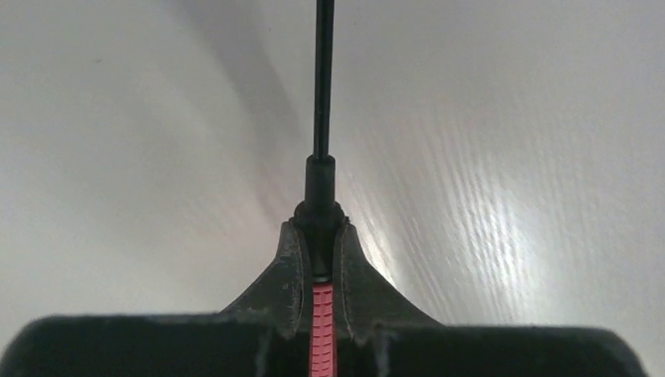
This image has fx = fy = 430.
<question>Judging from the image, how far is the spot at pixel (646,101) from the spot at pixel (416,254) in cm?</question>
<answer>~11.6 cm.</answer>
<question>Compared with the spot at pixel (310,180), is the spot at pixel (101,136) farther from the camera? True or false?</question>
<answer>True.</answer>
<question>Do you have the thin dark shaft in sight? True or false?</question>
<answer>True.</answer>
